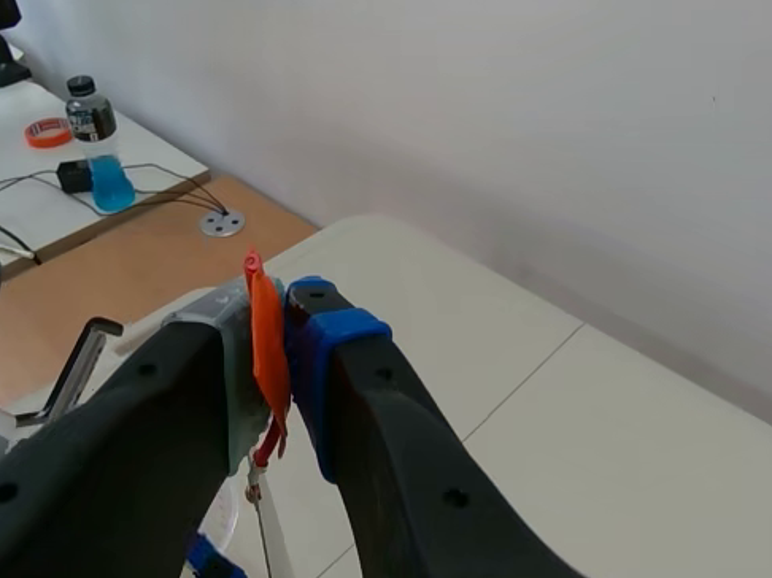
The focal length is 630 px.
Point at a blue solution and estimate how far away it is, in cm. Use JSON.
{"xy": [110, 184], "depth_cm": 104.8}
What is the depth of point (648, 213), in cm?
61.8
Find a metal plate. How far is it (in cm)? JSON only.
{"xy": [216, 226], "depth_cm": 103.8}
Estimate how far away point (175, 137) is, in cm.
123.3
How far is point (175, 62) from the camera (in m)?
1.098
